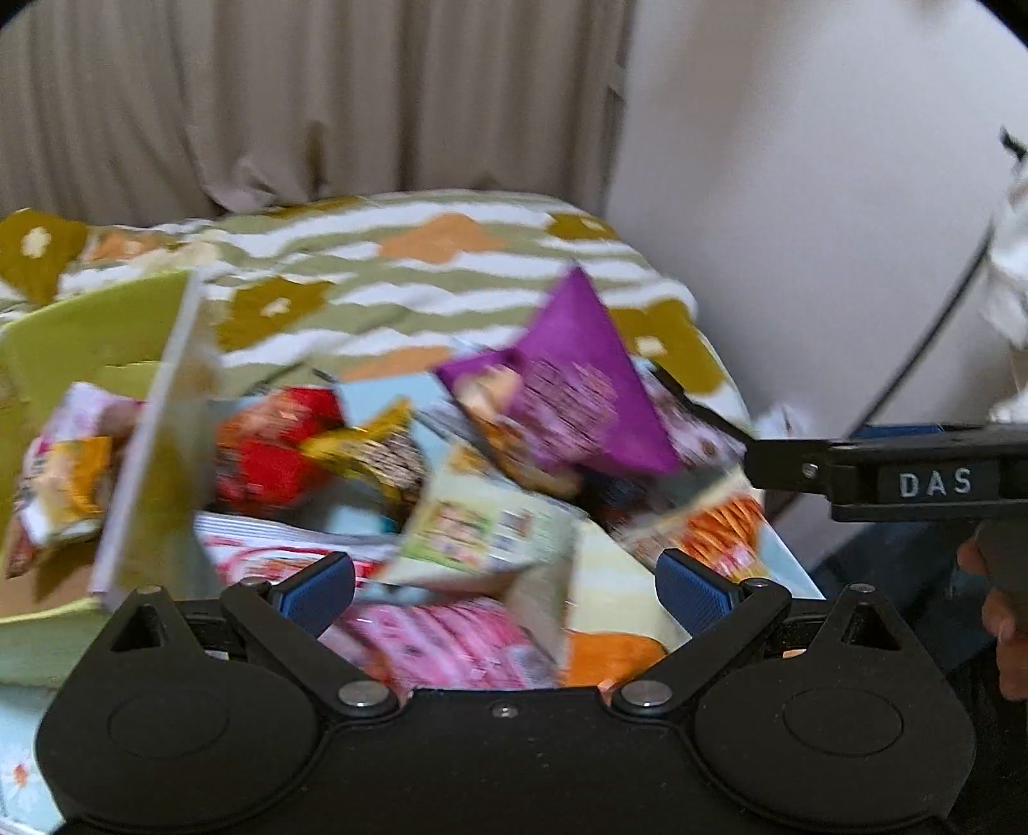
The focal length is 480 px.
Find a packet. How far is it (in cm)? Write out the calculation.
Position in the image: (558, 401)
Endpoints: (494, 457), (632, 363)
Apparent span = √((632 - 494)² + (457 - 363)²) = 167 px
True span ≈ 10.2 cm
Distance from the camera = focal length × true span / apparent span = 480 × 10.2 / 167 = 29.3 cm
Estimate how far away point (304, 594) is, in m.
0.106
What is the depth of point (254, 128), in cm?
97.6
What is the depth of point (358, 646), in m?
0.220
